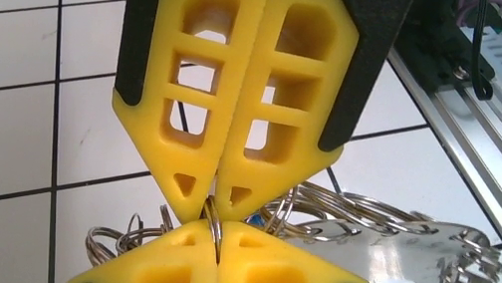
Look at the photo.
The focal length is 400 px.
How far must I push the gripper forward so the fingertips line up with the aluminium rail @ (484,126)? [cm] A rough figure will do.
22 cm
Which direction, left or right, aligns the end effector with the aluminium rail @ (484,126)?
Right
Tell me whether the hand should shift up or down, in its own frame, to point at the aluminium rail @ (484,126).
Down
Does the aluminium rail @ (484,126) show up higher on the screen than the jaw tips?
Yes
